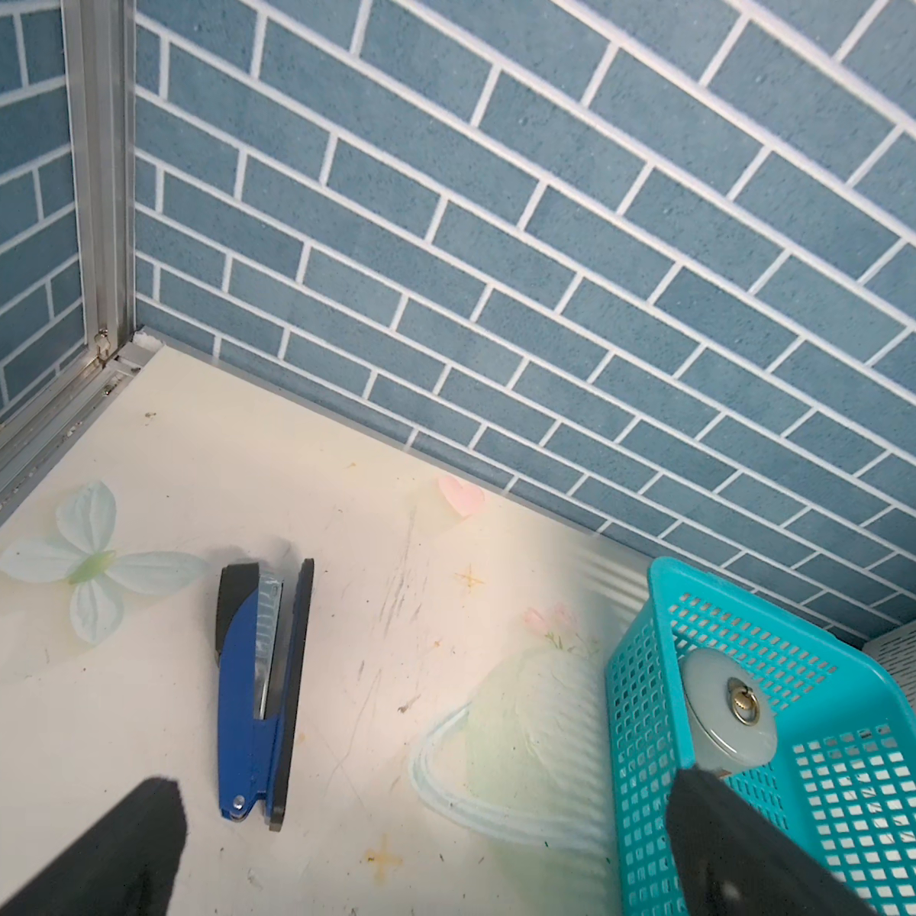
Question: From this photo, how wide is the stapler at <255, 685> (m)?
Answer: About 0.048 m across.

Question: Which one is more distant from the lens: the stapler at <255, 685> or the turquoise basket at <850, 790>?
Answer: The turquoise basket is further.

